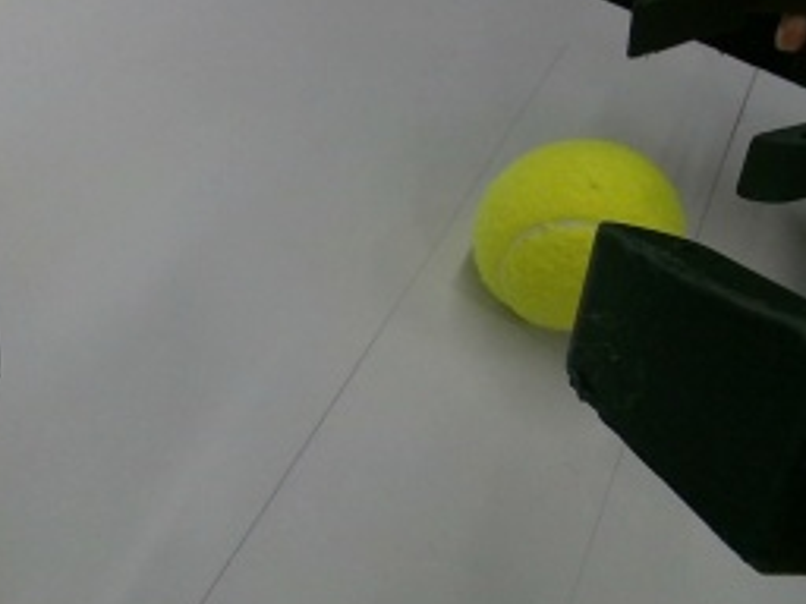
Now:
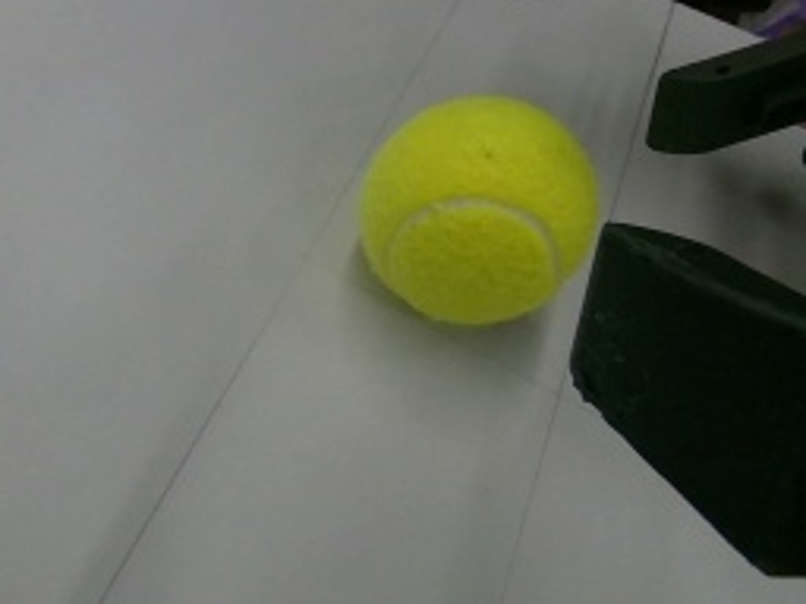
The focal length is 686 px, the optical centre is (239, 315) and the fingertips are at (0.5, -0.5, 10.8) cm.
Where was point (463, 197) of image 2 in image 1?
[570, 218]
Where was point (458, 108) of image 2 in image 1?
[568, 147]
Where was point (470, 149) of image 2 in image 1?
[579, 180]
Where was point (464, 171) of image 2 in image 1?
[573, 198]
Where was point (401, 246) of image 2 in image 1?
[513, 258]
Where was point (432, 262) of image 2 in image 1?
[541, 272]
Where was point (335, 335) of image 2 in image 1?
[443, 336]
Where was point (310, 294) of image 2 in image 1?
[425, 296]
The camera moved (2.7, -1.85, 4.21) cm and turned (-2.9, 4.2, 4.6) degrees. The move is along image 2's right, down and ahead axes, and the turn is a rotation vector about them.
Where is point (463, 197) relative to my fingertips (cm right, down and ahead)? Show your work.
Match in image 1: (570, 218)
Lens distortion: small
Without the rotation = (570, 218) rotated by (2.9, -4.2, -4.6) degrees = (503, 162)
Parallax in x = 503 - 463 = 40 px
Pixels from centre = 503 - 239 = 264 px
Depth = (focal length × move right - pixels from centre × move ahead) / parallax = (686 × 2.7 - 264 × 4.21) / 40 = (1852.2 - 1111.44) / 40 = 740.76 / 40 = 18.5 cm
Right of the camera = (x - centre x) × depth / focal length = (463 - 239) × 18.5 / 686 = 6.0 cm
Down from the camera = (y - centre y) × depth / focal length = (197 - 315) × 18.5 / 686 = -3.2 cm
Offset = (right, down, depth) - fingertips = (6.0, -3.2, 18.5) - (0.5, -0.5, 10.8) = (5.5, -2.7, 7.7) cm
Is that point where the fingertips would close? no
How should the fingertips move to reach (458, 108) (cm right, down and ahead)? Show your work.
Match in image 1: (568, 147)
Lens distortion: small
Without the rotation = (568, 147) rotated by (2.9, -4.2, -4.6) degrees = (497, 92)
Parallax in x = 497 - 458 = 39 px
Pixels from centre = 497 - 239 = 258 px
Depth = (focal length × move right - pixels from centre × move ahead) / parallax = (686 × 2.7 - 258 × 4.21) / 39 = (1852.2 - 1086.18) / 39 = 766.02 / 39 = 19.6 cm
Right of the camera = (x - centre x) × depth / focal length = (458 - 239) × 19.6 / 686 = 6.3 cm
Down from the camera = (y - centre y) × depth / focal length = (108 - 315) × 19.6 / 686 = -5.9 cm
Offset = (right, down, depth) - fingertips = (6.3, -5.9, 19.6) - (0.5, -0.5, 10.8) = (5.8, -5.4, 8.8) cm
Is that point where the fingertips would close? no
